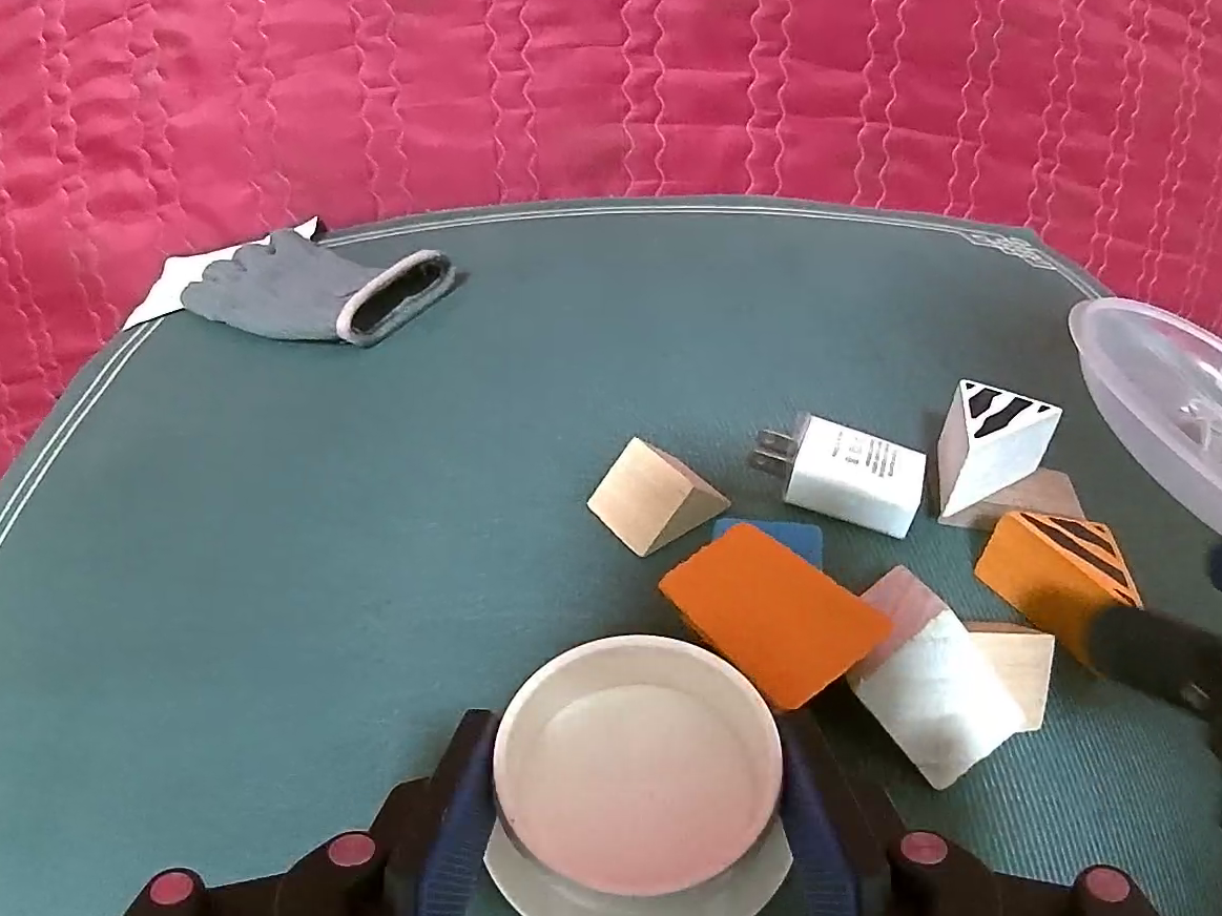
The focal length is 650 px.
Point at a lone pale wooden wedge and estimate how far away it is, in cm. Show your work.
Location: (656, 495)
Endpoints: (608, 469), (689, 532)
Span in the image = √((689 - 608)² + (532 - 469)²) = 103 px
Physical span ≈ 3.3 cm
Distance = focal length × physical span / span in the image = 650 × 3.3 / 103 = 20.8 cm
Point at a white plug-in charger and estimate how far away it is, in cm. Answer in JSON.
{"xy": [851, 471], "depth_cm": 19.4}
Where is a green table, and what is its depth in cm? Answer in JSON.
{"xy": [269, 602], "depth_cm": 18.1}
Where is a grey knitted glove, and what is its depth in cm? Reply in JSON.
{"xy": [324, 299], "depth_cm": 29.1}
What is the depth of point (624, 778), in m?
0.106
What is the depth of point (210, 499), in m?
0.214
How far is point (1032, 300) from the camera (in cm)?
36.5
